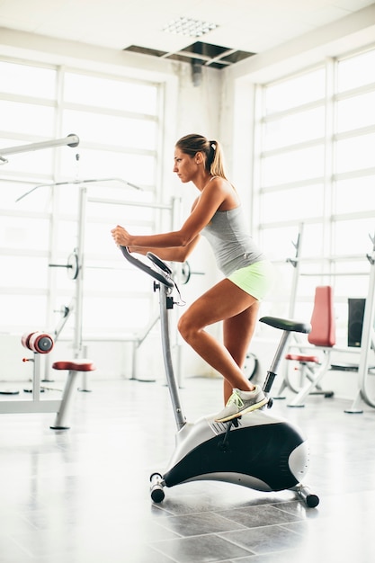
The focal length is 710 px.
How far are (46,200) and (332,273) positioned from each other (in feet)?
11.6

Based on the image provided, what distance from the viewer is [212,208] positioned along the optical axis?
296 centimetres

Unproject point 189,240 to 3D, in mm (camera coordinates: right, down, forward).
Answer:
(7, -168, 2918)

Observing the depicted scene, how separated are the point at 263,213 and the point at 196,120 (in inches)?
56.4

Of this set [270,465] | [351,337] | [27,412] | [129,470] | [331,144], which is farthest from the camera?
[331,144]

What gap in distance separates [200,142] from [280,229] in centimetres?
560

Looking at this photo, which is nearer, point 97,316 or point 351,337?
point 351,337

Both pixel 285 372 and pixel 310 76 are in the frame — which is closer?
pixel 285 372

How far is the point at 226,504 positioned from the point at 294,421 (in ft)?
8.14

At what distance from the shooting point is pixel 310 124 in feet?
26.9

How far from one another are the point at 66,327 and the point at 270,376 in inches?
214

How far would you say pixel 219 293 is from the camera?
2.94 m

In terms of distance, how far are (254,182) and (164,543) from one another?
697 centimetres

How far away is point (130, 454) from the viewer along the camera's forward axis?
3.87 m

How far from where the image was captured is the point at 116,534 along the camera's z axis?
245cm

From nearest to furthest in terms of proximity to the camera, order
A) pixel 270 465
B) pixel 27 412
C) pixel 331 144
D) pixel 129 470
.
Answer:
pixel 270 465 < pixel 129 470 < pixel 27 412 < pixel 331 144

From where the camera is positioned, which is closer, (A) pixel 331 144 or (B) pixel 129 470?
(B) pixel 129 470

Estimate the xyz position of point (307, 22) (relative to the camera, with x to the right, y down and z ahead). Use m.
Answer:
(1.26, -2.73, 7.45)

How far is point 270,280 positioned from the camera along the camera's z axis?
10.1ft

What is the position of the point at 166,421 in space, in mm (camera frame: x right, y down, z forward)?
(-148, 1000, 5070)

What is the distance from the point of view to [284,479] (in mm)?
2965

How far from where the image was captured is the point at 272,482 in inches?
117

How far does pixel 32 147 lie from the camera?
401 cm
